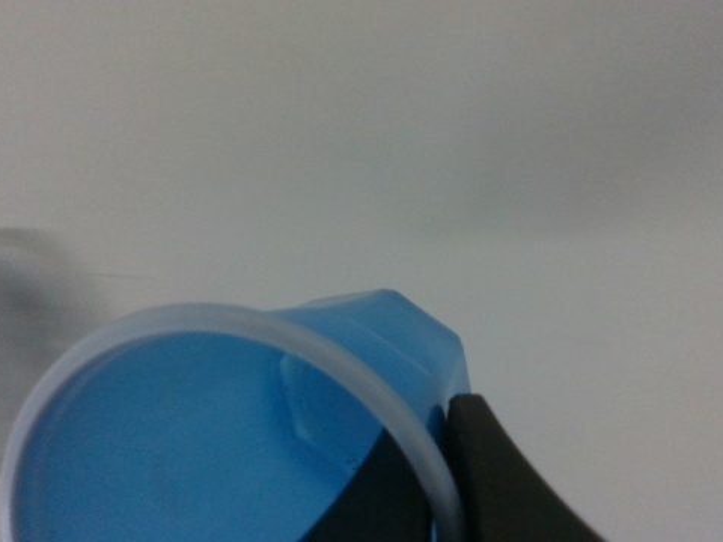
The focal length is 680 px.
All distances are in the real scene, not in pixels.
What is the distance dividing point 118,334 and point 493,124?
15.1 cm

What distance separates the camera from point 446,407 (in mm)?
216

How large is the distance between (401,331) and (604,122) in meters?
0.09

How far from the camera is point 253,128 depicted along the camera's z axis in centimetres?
24.7

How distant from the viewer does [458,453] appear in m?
0.10

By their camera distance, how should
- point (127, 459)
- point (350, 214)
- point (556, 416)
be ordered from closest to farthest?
point (127, 459) < point (556, 416) < point (350, 214)

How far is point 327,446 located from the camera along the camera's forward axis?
19.8cm

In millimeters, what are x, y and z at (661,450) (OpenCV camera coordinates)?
(93, 56, 208)

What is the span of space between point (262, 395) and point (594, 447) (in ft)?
0.35

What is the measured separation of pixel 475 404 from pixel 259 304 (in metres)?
0.15

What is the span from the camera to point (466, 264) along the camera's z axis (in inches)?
8.87

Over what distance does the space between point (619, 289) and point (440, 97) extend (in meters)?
0.09

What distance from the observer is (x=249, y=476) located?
0.19 meters

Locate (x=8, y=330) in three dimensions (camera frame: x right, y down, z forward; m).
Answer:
(-0.139, 0.023, 0.275)

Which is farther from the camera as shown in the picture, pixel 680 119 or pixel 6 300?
pixel 6 300

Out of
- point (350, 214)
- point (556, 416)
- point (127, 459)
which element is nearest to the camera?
point (127, 459)

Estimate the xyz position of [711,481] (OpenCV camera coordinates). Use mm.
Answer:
(107, 64, 204)

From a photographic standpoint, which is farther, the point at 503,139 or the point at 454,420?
the point at 503,139

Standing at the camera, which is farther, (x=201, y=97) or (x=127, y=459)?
(x=201, y=97)

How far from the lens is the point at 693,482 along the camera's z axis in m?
0.20

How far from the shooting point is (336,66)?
0.776ft

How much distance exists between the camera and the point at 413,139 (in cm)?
22.9
